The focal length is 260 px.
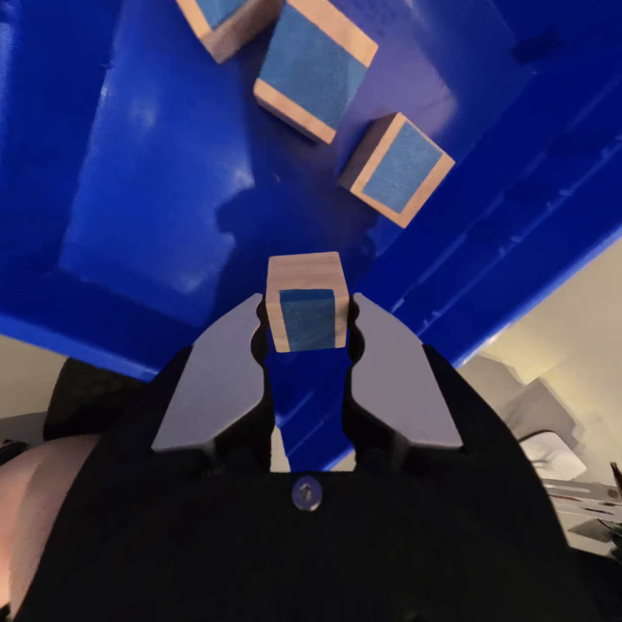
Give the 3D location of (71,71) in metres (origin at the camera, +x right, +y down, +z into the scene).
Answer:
(-0.104, -0.104, 0.113)

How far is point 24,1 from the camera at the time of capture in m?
0.087

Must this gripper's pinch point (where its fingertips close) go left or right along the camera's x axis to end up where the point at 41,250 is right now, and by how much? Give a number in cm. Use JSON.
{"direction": "left", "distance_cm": 15.8}

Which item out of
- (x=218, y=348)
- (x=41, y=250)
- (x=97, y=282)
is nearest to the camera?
(x=218, y=348)

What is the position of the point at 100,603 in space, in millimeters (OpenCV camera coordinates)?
(-31, 43, 38)

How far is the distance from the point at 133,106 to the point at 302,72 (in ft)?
0.311

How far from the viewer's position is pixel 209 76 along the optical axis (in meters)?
0.134

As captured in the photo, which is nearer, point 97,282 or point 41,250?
point 41,250

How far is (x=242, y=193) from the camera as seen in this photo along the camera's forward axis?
0.541ft

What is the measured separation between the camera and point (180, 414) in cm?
6.9

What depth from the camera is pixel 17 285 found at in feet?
0.500

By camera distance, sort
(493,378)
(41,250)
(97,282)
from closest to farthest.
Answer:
(41,250) < (97,282) < (493,378)

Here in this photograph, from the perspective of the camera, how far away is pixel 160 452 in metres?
0.061

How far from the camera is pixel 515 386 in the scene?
0.301 meters

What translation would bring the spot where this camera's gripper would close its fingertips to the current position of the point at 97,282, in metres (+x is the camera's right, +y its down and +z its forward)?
(-0.150, -0.014, 0.040)

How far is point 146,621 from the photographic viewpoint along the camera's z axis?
37 mm

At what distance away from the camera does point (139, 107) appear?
13.8cm

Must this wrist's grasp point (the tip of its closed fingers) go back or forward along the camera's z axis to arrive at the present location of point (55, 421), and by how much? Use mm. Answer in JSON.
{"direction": "forward", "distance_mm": 89}

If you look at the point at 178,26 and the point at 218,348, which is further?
the point at 178,26

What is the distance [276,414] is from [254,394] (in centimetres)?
14.5

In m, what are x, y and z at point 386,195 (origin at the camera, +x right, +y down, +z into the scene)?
(0.039, -0.060, 0.135)

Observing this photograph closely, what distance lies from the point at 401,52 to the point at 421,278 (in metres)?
0.118

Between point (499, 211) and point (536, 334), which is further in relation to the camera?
point (536, 334)

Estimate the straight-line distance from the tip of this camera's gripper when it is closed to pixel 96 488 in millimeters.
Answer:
110

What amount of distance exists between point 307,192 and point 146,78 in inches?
3.87

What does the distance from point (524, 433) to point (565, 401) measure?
81mm

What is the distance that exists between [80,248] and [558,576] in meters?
0.247
